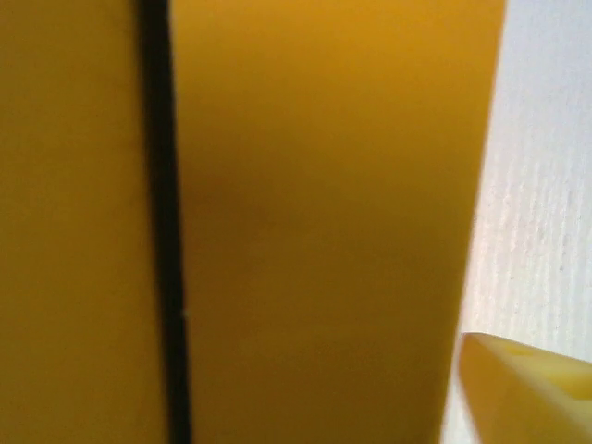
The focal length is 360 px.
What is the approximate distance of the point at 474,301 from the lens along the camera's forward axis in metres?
0.16

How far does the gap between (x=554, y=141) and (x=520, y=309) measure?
0.08 m

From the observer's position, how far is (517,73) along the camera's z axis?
0.558ft

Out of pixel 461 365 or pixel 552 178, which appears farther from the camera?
pixel 552 178

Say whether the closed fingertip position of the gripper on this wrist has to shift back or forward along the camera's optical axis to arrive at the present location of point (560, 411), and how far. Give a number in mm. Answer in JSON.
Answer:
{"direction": "back", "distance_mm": 35}

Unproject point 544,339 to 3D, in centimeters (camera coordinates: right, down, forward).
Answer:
(10.5, 4.9, 15.1)

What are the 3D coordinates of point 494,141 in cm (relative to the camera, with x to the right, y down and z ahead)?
(9.5, -3.8, 17.0)

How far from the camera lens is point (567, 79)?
6.33 inches

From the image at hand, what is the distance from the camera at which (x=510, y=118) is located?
169mm

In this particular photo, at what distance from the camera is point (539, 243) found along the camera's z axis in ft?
0.51

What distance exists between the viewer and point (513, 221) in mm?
162

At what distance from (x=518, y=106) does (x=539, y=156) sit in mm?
26

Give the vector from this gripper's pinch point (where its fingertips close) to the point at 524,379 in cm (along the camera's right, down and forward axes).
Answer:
(4.1, -0.5, -2.6)

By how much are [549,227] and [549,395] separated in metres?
0.12

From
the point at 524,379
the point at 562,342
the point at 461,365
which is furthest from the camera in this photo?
the point at 562,342

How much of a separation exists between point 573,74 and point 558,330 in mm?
112

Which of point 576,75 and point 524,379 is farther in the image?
point 576,75

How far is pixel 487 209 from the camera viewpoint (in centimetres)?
16.7

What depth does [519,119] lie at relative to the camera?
167 mm

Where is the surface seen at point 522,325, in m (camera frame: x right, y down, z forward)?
(0.098, 0.044, 0.155)

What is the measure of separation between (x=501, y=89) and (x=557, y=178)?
0.162 ft

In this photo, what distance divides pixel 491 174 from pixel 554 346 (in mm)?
78

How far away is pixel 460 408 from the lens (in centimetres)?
15.8

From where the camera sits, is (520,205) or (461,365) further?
(520,205)

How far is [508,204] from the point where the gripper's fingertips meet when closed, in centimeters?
12.6

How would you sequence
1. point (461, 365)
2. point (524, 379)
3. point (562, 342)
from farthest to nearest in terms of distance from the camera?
1. point (562, 342)
2. point (461, 365)
3. point (524, 379)
